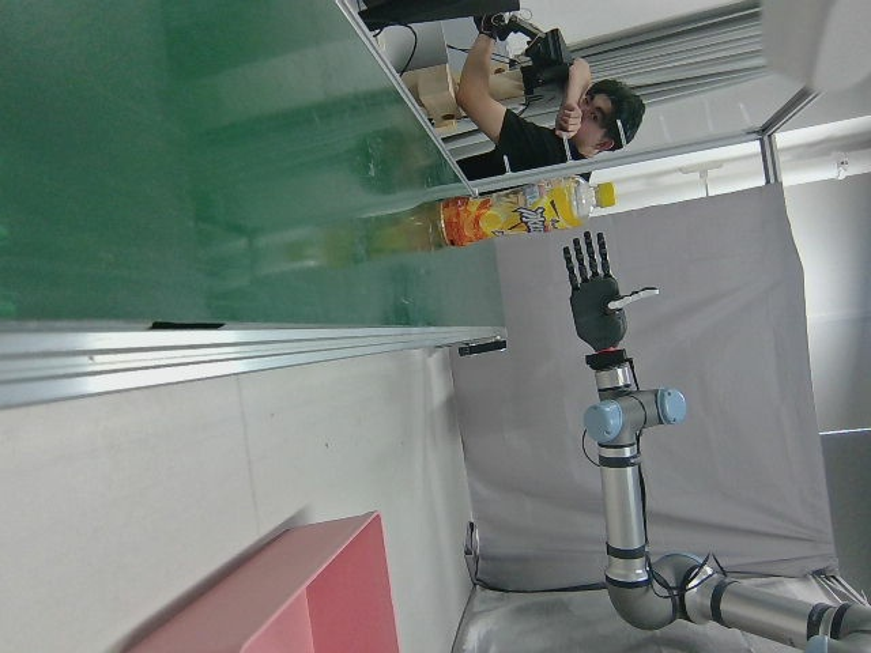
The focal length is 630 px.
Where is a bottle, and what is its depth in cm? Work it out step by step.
Pixel: (549, 204)
Opposite edges: (524, 185), (532, 232)
Span in the image = √((532 - 524)² + (232 - 185)²) = 48 px
Actual span ≈ 6.2 cm
Distance from the camera = focal length × actual span / span in the image = 630 × 6.2 / 48 = 81.4 cm
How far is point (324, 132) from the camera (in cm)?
40.2
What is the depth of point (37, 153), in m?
0.166
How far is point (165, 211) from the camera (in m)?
0.218
